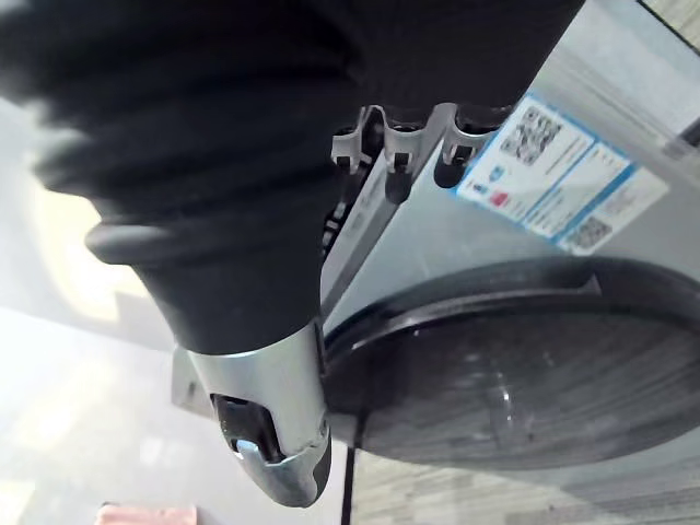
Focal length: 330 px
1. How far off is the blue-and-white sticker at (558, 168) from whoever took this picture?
Approximately 19.6 centimetres
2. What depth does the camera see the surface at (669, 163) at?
Approximately 19.4 centimetres
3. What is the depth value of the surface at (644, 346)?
Approximately 25.7 centimetres
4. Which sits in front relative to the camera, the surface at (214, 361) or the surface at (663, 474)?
The surface at (214, 361)
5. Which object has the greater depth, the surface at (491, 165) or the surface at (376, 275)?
The surface at (376, 275)
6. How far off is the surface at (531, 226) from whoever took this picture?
Approximately 22.4 centimetres
